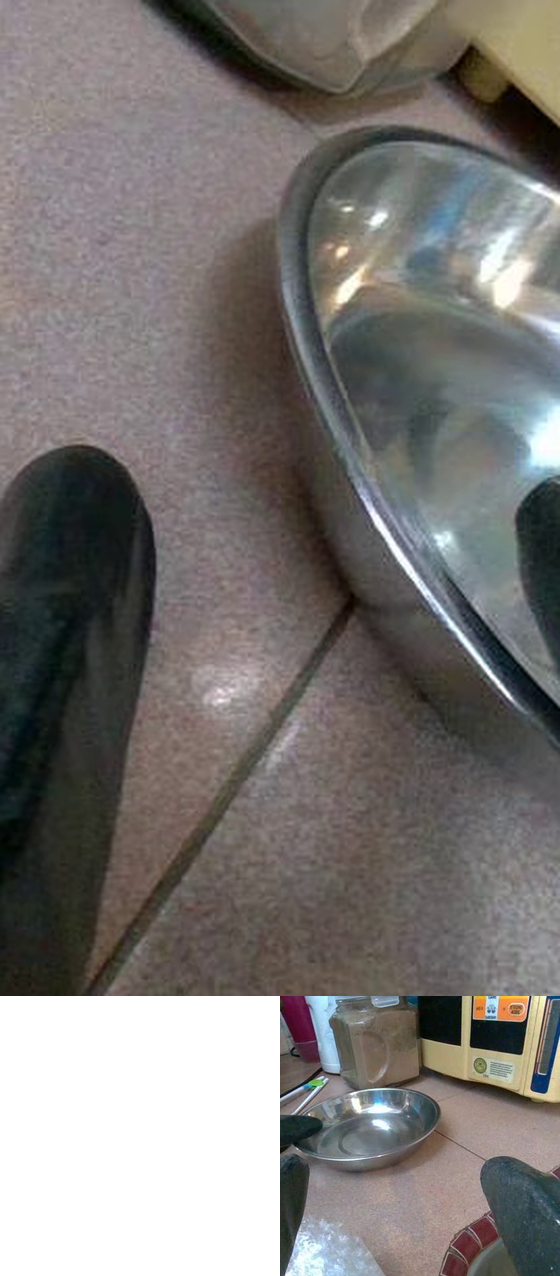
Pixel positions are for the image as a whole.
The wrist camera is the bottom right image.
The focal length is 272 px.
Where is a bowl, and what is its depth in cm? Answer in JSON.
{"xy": [374, 1127], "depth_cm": 33.3}
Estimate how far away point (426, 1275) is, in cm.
17.5
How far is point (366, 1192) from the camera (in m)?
0.245
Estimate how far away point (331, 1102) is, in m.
0.339
